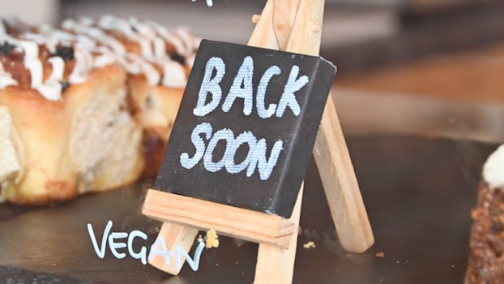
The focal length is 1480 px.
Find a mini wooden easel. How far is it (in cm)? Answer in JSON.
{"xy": [330, 159], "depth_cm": 62.2}
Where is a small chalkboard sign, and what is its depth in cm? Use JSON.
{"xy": [259, 142], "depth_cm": 58.9}
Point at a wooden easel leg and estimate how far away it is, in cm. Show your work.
Location: (341, 183)
Edge pixels: (328, 97), (359, 251)
Size in the image = √((359 − 328)² + (251 − 97)²) = 157 px
Actual size ≈ 6.7 cm
Distance = focal length × actual size / size in the image = 1480 × 6.7 / 157 = 63.2 cm
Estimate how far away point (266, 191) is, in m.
0.583
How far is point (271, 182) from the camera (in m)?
0.583
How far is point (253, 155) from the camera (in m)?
0.589
